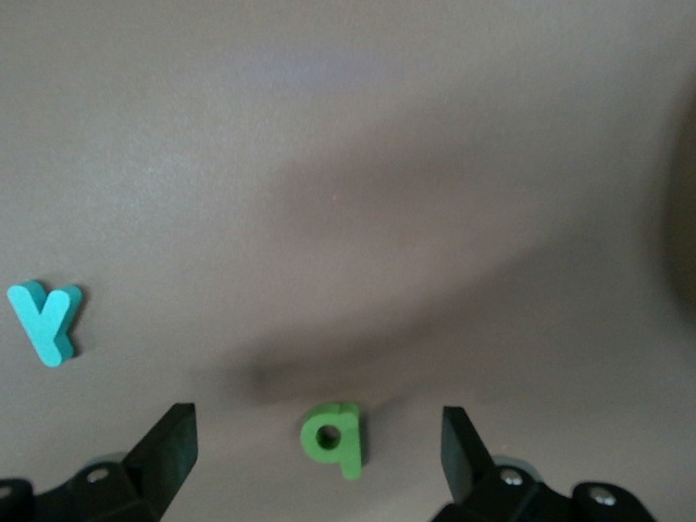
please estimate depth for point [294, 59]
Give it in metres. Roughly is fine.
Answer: Close to 0.15 metres.
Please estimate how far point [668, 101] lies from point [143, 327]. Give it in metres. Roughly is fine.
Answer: It comes to 0.22 metres.
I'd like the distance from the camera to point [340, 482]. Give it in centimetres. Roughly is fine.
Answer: Looks like 19 centimetres.
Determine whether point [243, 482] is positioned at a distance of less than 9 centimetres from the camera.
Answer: No
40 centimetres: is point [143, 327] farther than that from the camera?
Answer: No
